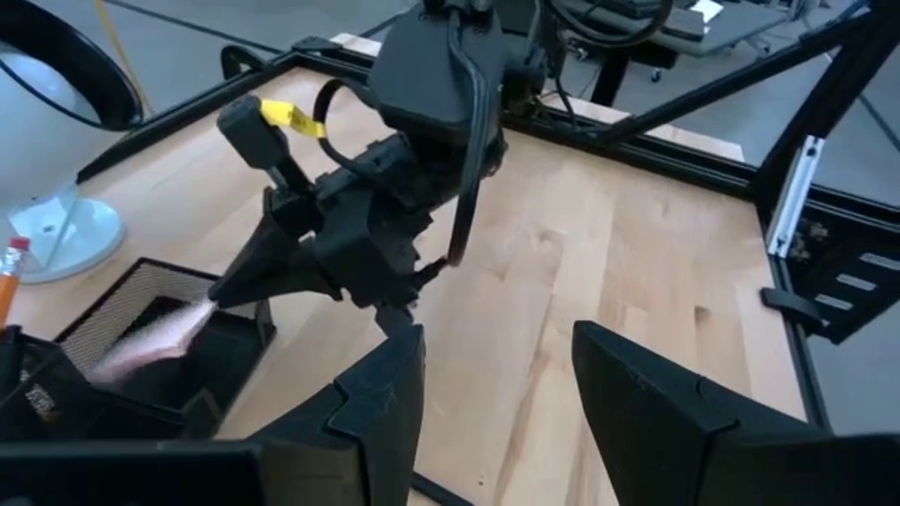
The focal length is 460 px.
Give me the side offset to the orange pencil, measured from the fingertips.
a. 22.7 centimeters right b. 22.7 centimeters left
b
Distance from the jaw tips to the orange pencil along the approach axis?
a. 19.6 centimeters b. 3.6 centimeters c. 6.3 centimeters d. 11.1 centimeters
d
